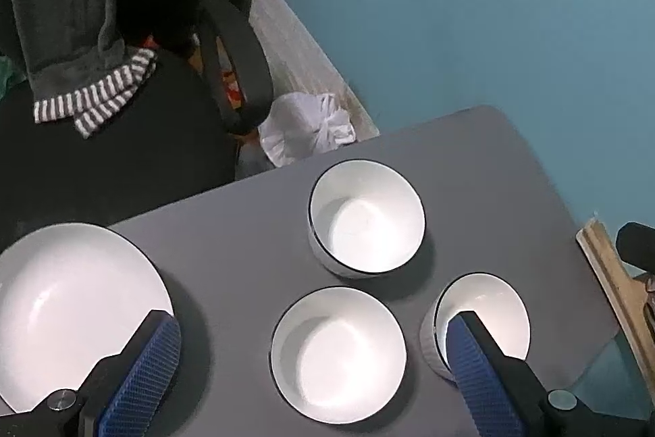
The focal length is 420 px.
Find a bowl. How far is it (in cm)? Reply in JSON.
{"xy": [367, 216], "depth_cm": 43.2}
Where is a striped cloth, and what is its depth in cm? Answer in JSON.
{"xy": [101, 100], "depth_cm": 67.2}
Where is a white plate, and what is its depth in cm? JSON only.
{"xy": [63, 298], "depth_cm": 31.9}
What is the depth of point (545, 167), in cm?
53.6
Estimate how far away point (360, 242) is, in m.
0.419
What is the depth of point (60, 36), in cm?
62.6
